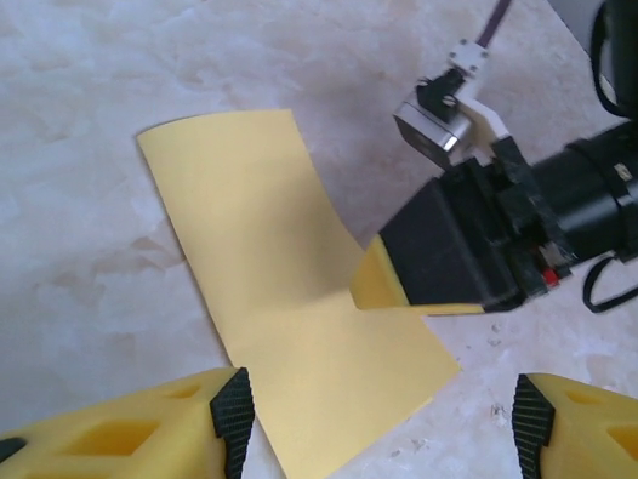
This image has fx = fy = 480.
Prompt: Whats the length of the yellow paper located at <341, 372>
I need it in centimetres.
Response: 20.8 cm

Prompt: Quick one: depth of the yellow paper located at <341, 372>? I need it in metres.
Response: 0.254 m

